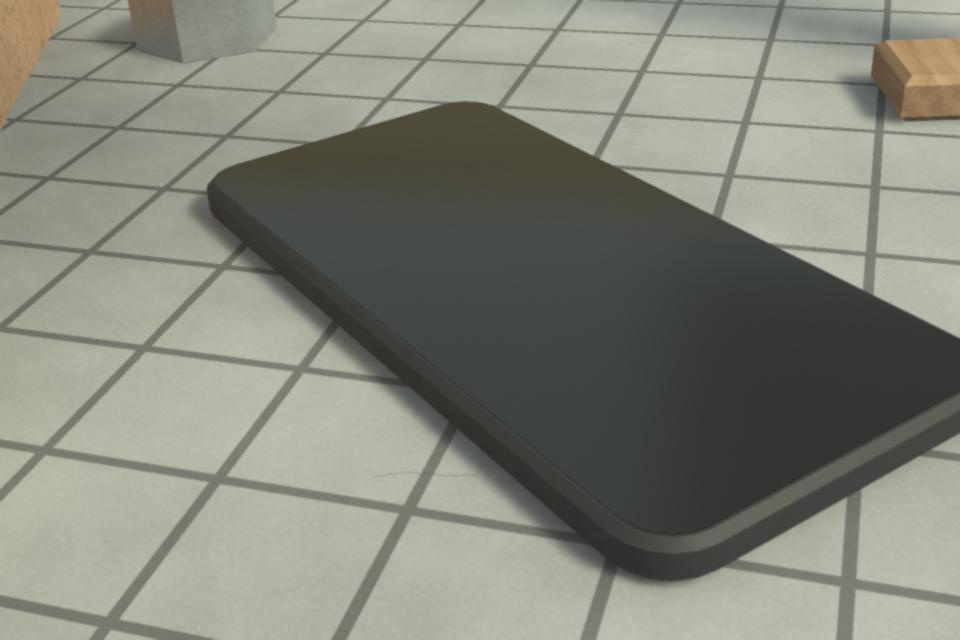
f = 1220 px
Operator: From where this photo was taken, how far away is the phone seen at (599, 331), in m? Reply in plain English.
Robot: The z-distance from the camera to the phone seen at (599, 331) is 0.211 m.
Operator: Ranking pixel (710, 520) and pixel (781, 319) by distance from the camera, which comes out farther? Reply in plain English.
Robot: As for pixel (710, 520) and pixel (781, 319), the farther away is pixel (781, 319).
Operator: how far away is pixel (297, 303) from the camera in this shot
In m, please. Reply in plain English.
Robot: The photo places pixel (297, 303) at a depth of 0.241 m.
Operator: So how far is the phone seen at (599, 331) from pixel (76, 635), in m? Reply in plain English.
Robot: The actual distance between the phone seen at (599, 331) and pixel (76, 635) is close to 0.097 m.
Operator: What's the depth to pixel (76, 635), in m? Reply in plain English.
Robot: The z-distance from the camera to pixel (76, 635) is 0.167 m.
